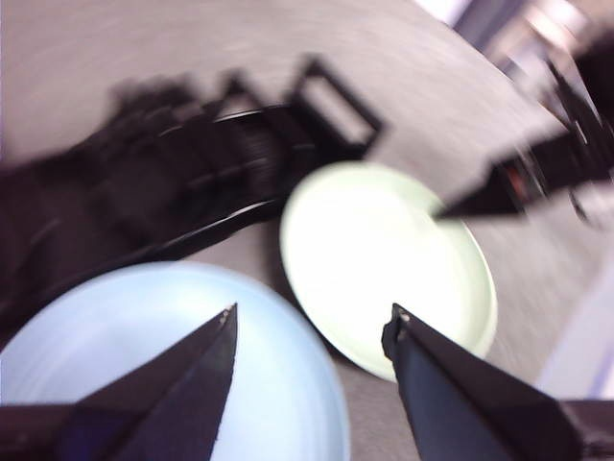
Moving forward 10 cm along where it's aimed, does the hand stay short of the plate at (x=366, y=249)?
Yes
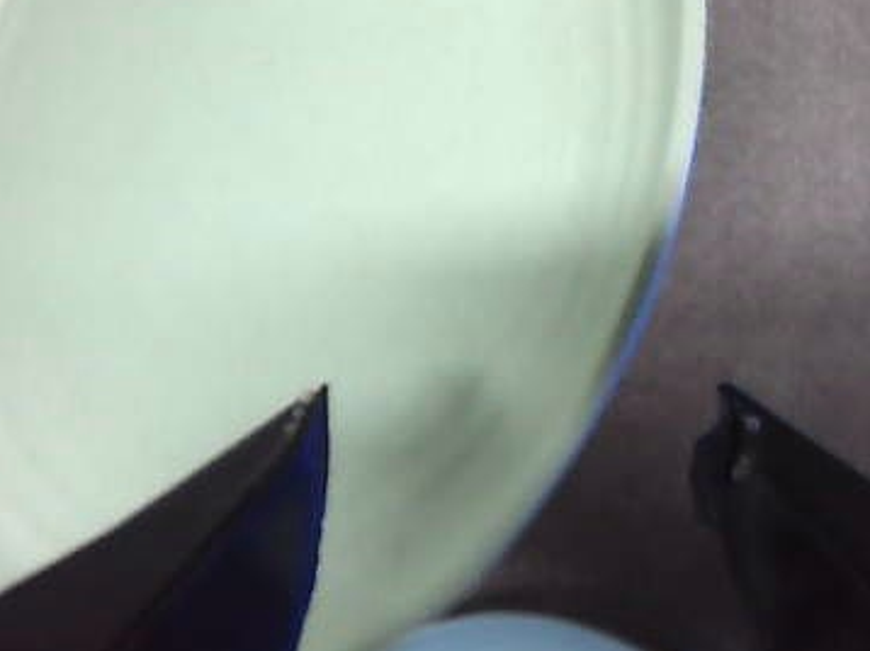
Moving forward 7 cm along where it's aimed, does the hand stay short of the green plate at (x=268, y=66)?
Yes
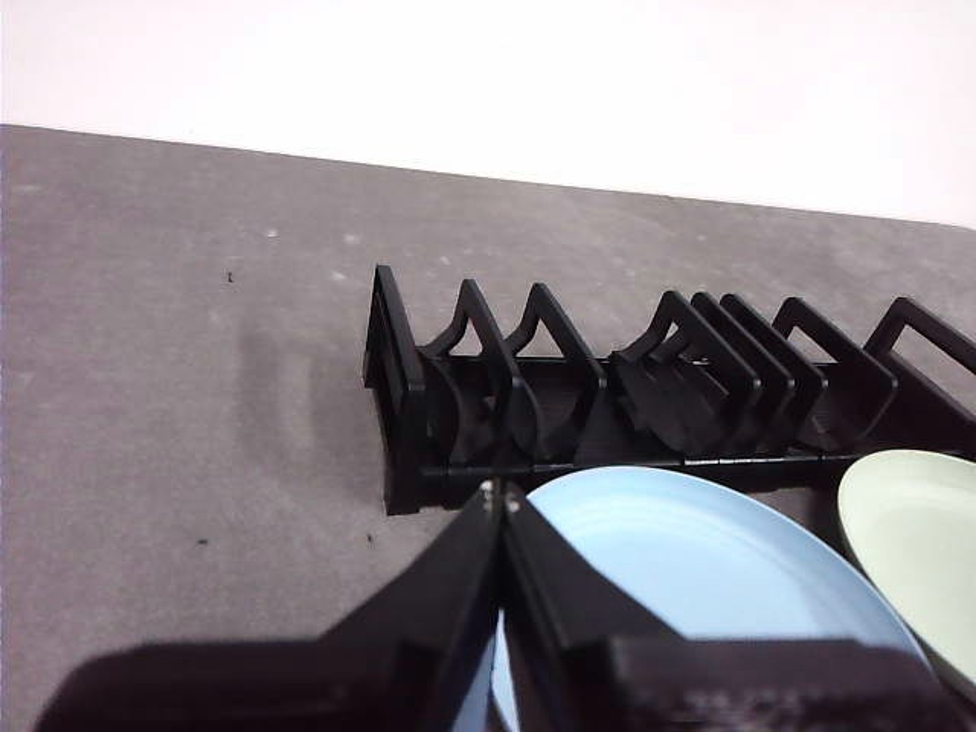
Moving forward 40 cm along where it's aimed, does the hand stay short of the blue plate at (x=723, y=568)?
No
